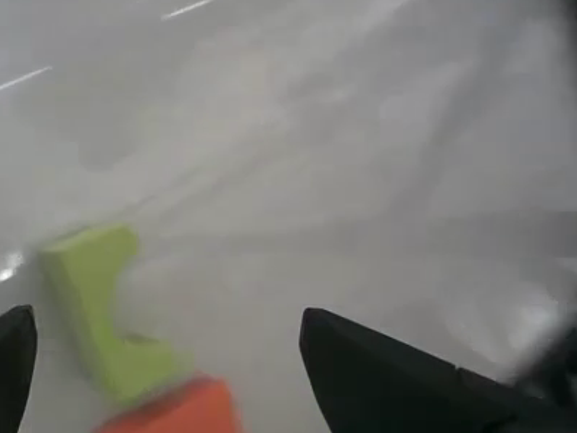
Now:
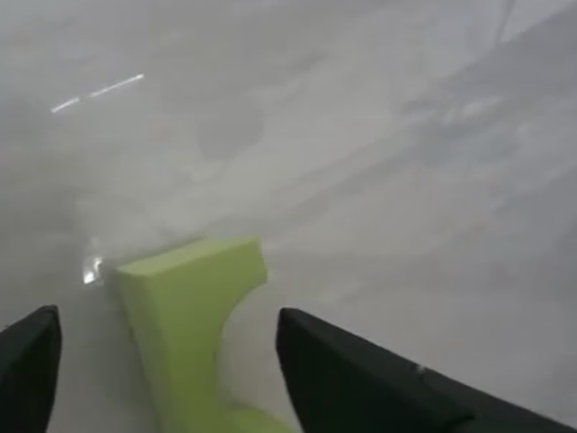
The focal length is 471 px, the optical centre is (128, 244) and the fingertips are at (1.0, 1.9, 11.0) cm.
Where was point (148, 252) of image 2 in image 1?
[59, 238]
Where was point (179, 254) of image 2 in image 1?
[81, 237]
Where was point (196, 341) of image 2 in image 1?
[102, 296]
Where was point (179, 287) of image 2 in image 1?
[84, 259]
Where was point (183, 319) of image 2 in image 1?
[91, 281]
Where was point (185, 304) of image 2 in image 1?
[87, 268]
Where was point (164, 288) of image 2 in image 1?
[74, 261]
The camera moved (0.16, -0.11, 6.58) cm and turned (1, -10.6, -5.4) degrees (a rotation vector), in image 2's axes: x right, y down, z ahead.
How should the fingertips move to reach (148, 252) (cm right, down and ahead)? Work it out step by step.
In image 1: (59, 238)
Lens distortion: small
With the camera's turn undone = (59, 238) rotated by (-1, 10.6, 5.4) degrees = (147, 244)
Disparity in y = 244 - 252 = -8 px, too small to triangulate
Estimated depth ≈ 12.6 cm
Right of the camera = (x - centre x) * depth / focal length = (148 - 128) * 12.6 / 471 = 0.5 cm
Down from the camera = (y - centre y) * depth / focal length = (252 - 244) * 12.6 / 471 = 0.2 cm
Offset = (right, down, depth) - fingertips = (0.5, 0.2, 12.6) - (1.0, 1.9, 11.0) = (-0.5, -1.7, 1.6) cm
Between the fingers? no
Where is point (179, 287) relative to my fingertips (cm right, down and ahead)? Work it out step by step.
In image 1: (84, 259)
Lens distortion: small
With the camera's turn undone = (84, 259) rotated by (-1, 10.6, 5.4) degrees = (170, 267)
Disparity in y = 267 - 287 = -20 px
Pixels from centre = 267 - 244 = 23 px
Depth = (focal length * move down - pixels from centre * move ahead) / disparity = (471 * (-0.11) - 23 * 6.58) / (-20) = (-51.81 - 151.34) / (-20) = -203.15 / (-20) = 10.2 cm
Right of the camera = (x - centre x) * depth / focal length = (179 - 128) * 10.2 / 471 = 1.1 cm
Down from the camera = (y - centre y) * depth / focal length = (287 - 244) * 10.2 / 471 = 0.9 cm
Offset = (right, down, depth) - fingertips = (1.1, 0.9, 10.2) - (1.0, 1.9, 11.0) = (0.1, -1.0, -0.8) cm
Between the fingers? maybe
